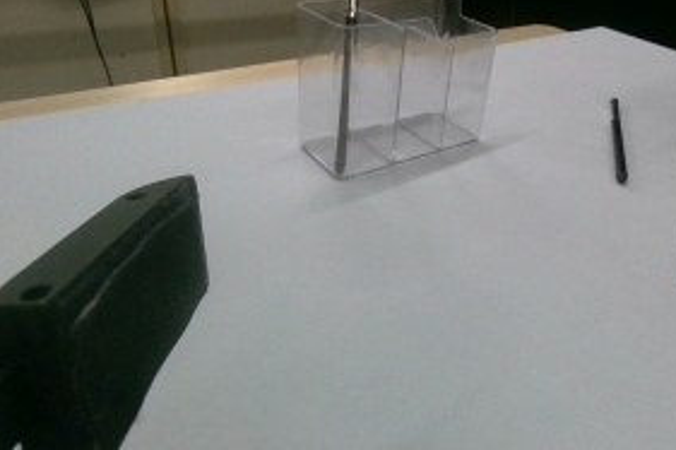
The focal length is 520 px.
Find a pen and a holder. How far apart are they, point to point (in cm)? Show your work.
Pen: pixel (617, 121), depth ~ 43.9 cm
Holder: pixel (398, 68), depth ~ 31.7 cm
Difference across the image ~ 18.7 cm
Depth difference = 43.9 - 31.7 = 12.2 cm
Total distance = sqrt(difference across the image**2 + depth difference**2) = sqrt(18.7**2 + 12.2**2) = 22.3 cm
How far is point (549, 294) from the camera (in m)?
0.262
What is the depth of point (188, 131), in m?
0.379
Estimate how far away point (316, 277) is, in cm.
25.9
